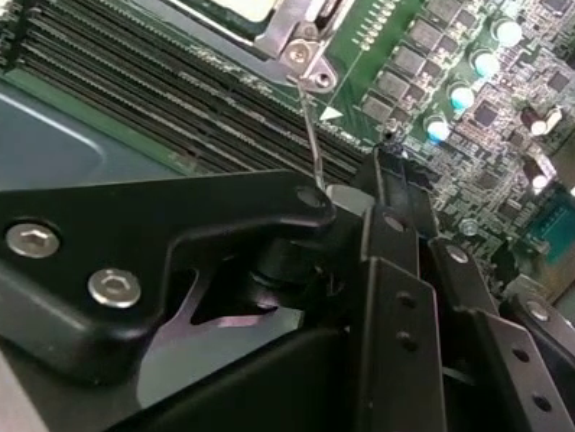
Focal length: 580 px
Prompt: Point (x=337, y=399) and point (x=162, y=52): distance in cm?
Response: I get 16.7 centimeters.

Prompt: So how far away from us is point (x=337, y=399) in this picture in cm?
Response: Depth: 7.4 centimeters.

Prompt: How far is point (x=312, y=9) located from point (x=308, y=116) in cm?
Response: I get 3.9 centimeters.

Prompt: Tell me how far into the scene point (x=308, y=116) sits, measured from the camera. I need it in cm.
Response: 21.4 centimeters from the camera.

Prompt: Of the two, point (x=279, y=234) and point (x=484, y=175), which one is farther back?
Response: Looks like point (x=484, y=175).

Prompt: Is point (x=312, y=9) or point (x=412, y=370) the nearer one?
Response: That would be point (x=412, y=370).

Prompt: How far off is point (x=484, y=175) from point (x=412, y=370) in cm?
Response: It comes to 16.0 centimeters.

